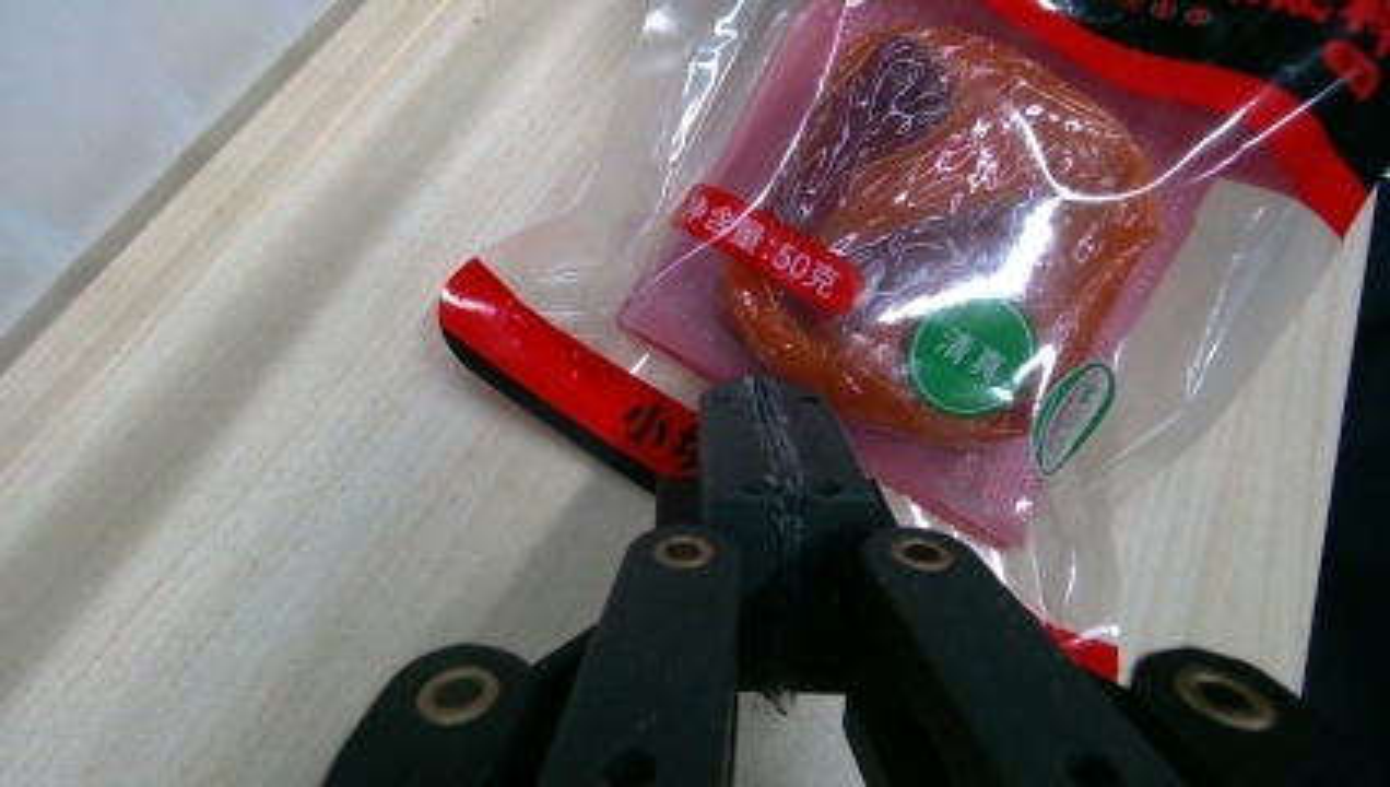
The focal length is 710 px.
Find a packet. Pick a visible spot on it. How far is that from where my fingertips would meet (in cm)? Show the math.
Where the fingertips would meet: pixel (755, 441), depth ≈ 11.4 cm
Packet: pixel (981, 214), depth ≈ 8.9 cm
Ahead = object depth − fingertip depth = 8.9 − 11.4 = -2.5 cm
Right of the fingertips ≈ 2.6 cm
Down from the fingertips ≈ -3.0 cm
Straight-line distance = √(ahead² + right² + down²) = √((-2.5)² + 2.6² + (-3.0)²) = 4.7 cm
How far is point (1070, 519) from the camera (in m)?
0.12
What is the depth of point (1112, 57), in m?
0.11
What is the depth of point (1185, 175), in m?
0.11
